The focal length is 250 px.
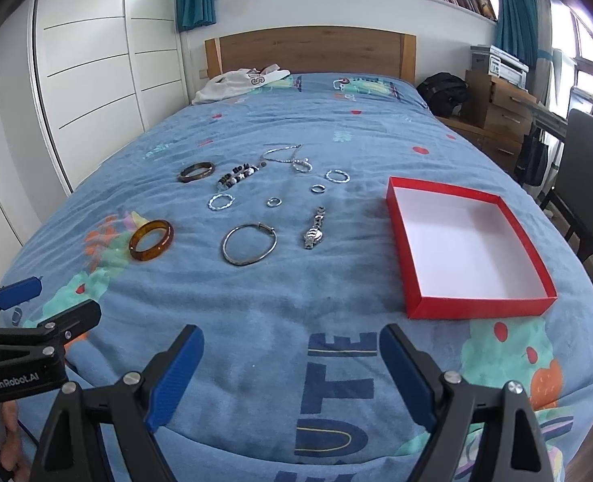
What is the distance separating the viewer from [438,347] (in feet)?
0.61

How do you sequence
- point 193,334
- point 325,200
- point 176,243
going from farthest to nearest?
point 325,200 > point 176,243 > point 193,334

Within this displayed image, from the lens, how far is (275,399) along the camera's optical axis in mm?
169

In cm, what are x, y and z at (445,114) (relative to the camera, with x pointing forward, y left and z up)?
(131.5, -102.1, 88.8)

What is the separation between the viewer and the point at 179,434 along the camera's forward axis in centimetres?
14.2

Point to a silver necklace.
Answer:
[289, 156]

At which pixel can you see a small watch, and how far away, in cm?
(314, 232), 30.2 cm

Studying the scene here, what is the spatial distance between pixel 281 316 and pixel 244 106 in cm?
104.5

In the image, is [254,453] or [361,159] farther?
[361,159]

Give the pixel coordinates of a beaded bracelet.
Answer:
(235, 175)

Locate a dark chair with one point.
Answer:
[589,167]

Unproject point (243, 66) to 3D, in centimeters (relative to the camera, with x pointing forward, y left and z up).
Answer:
(153.3, 39.5, 135.2)

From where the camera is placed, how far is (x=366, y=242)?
0.28 metres

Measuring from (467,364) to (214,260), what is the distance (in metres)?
0.30

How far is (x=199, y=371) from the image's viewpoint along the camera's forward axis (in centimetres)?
18.6

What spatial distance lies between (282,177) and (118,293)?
313 millimetres

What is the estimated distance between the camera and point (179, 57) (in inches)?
58.42

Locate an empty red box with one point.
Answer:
(467, 246)

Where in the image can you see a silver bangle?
[249, 244]

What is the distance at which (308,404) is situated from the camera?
0.17 metres

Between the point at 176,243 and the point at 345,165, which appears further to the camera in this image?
the point at 345,165

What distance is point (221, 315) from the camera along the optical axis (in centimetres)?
22.7

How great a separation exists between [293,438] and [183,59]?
239.5cm
